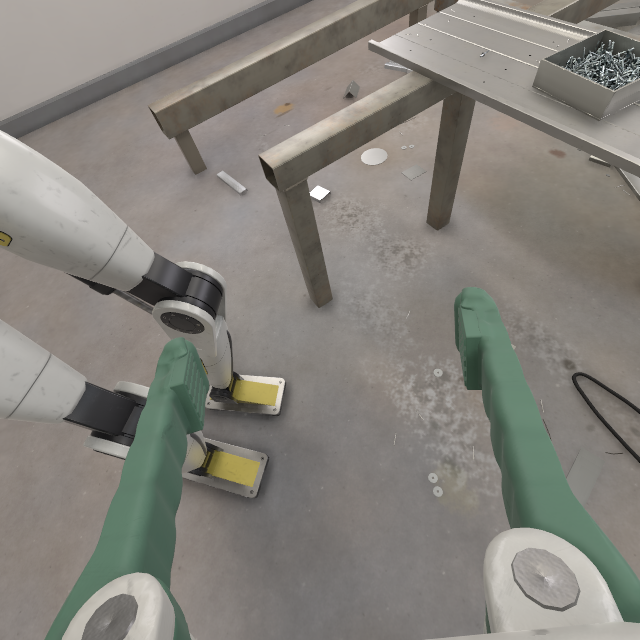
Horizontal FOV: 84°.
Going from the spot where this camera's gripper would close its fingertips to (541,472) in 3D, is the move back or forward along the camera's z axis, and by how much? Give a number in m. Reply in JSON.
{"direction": "back", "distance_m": 0.099}

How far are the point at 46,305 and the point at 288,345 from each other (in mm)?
976

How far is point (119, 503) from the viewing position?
92 millimetres

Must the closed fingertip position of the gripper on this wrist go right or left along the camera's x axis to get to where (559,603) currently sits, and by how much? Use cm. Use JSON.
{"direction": "right", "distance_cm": 3.4}

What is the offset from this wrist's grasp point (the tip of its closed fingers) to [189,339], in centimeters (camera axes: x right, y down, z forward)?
(-22.6, 2.3, 42.8)

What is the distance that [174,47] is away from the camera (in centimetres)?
217.0

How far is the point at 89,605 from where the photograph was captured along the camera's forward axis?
0.07 metres

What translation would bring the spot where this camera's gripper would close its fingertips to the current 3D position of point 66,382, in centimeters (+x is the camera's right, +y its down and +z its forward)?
(-28.4, 5.9, 21.6)

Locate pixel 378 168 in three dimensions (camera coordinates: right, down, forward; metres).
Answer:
(0.238, -0.617, 1.436)

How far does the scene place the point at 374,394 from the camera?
0.97 metres

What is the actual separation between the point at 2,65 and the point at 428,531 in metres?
2.81

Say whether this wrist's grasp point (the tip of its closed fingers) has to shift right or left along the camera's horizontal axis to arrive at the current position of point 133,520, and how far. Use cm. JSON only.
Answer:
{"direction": "left", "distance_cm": 4.9}

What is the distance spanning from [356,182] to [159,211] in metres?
0.84

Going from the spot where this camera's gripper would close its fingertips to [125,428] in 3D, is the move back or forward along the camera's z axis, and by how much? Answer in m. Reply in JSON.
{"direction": "forward", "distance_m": 0.256}

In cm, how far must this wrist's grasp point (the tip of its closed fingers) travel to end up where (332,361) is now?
86.7

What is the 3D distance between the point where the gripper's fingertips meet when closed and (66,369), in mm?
366

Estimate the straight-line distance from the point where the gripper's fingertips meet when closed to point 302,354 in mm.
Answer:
892

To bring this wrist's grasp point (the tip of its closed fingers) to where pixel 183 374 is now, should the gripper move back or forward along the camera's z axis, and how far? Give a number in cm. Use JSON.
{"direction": "back", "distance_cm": 3.0}

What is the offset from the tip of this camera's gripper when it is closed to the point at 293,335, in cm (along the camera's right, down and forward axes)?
(-8.5, 3.8, 92.4)

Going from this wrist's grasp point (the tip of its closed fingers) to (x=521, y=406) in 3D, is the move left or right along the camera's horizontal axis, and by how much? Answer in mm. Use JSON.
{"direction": "right", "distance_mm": 53}
